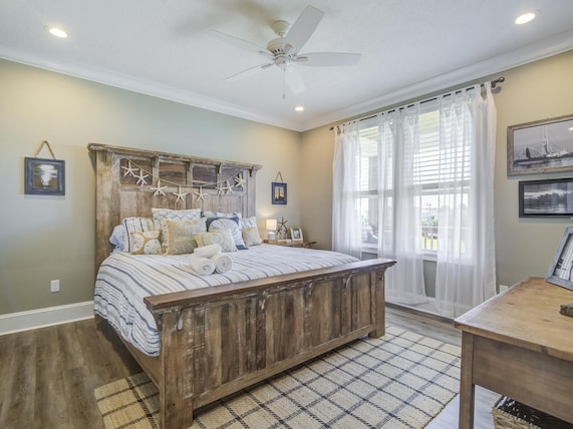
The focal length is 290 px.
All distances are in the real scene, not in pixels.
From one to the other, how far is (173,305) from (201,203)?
2.63 meters

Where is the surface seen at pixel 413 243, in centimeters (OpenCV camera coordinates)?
(157, 35, 364)

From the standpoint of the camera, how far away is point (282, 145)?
5.07 m

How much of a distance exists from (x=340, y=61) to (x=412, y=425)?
2612 mm

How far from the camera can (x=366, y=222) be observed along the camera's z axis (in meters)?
4.32

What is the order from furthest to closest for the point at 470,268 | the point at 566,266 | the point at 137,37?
the point at 470,268 > the point at 137,37 > the point at 566,266

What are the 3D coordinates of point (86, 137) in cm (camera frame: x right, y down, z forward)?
(-225, -86, 326)

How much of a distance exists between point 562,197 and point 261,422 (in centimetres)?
313

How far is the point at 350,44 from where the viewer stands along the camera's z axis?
109 inches

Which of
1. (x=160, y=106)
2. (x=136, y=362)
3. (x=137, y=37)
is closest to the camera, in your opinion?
(x=136, y=362)

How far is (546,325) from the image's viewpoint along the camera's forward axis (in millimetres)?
1196

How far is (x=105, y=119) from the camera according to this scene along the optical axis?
11.1 feet

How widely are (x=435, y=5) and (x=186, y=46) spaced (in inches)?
85.1

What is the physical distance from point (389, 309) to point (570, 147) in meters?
2.43

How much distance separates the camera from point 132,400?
72.3 inches

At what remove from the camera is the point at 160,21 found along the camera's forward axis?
2422 mm

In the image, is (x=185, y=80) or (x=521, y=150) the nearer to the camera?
(x=521, y=150)

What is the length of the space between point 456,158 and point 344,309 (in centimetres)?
213

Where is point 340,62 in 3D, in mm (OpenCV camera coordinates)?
(457, -1283, 2482)

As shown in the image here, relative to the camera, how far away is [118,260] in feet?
8.77

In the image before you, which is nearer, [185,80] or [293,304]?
[293,304]

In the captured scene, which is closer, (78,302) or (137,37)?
(137,37)

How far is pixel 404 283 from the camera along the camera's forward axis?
3.73m
